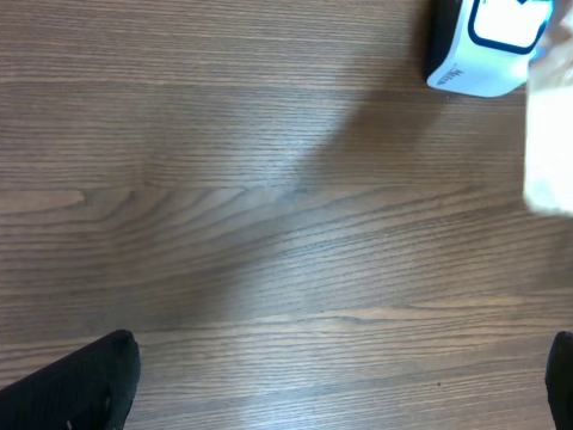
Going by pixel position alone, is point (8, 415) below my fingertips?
Yes.
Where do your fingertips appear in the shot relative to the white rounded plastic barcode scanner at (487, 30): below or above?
The fingertips appear below the white rounded plastic barcode scanner at (487, 30) in the shot.
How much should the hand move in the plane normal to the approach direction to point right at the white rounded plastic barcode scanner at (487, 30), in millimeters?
Shift 126 millimeters to the right and 70 millimeters up.
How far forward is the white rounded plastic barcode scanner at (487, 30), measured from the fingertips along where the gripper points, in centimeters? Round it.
Looks like 29 centimeters.
